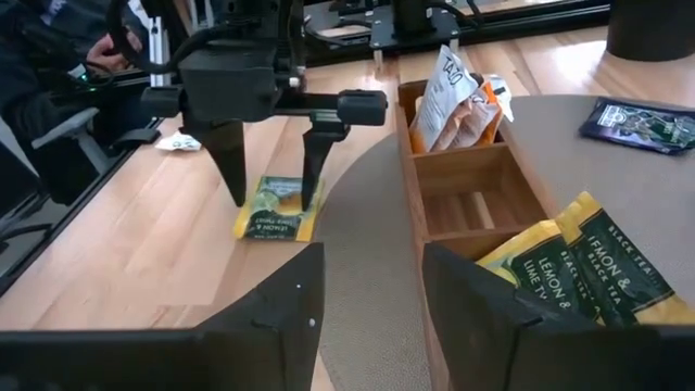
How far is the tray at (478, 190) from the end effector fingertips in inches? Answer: 7.2 inches
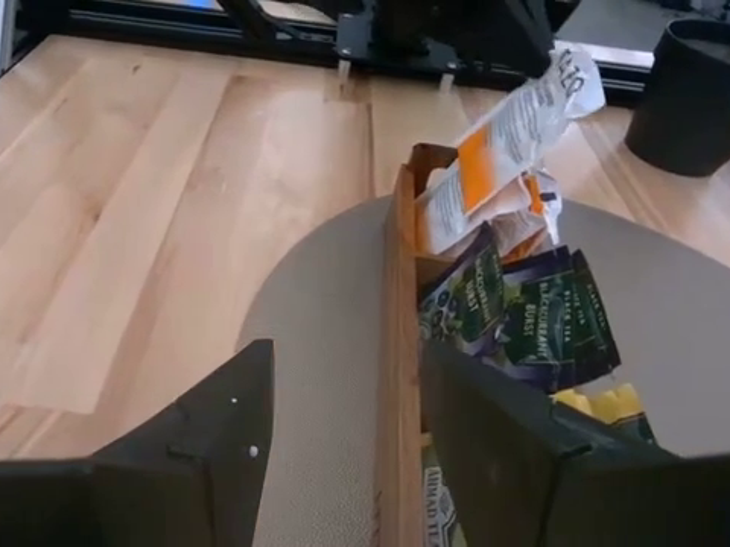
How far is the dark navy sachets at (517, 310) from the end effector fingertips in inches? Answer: 5.4 inches
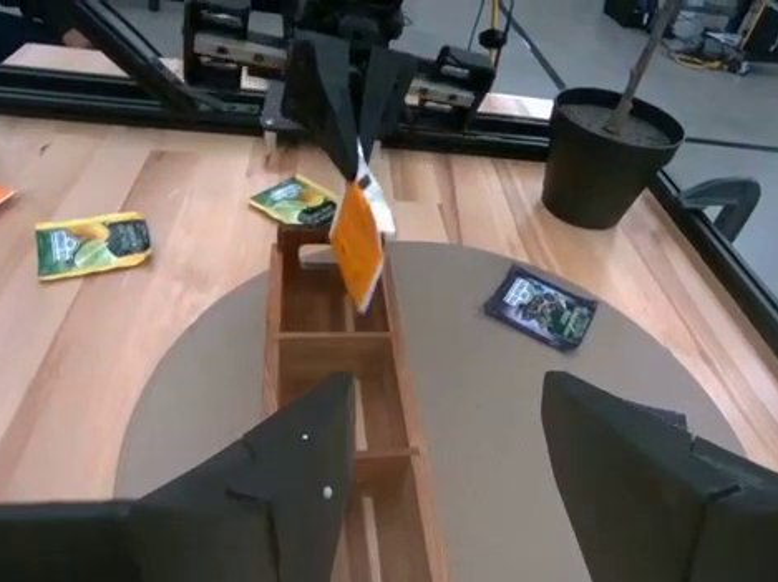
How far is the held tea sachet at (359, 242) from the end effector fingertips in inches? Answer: 7.3 inches
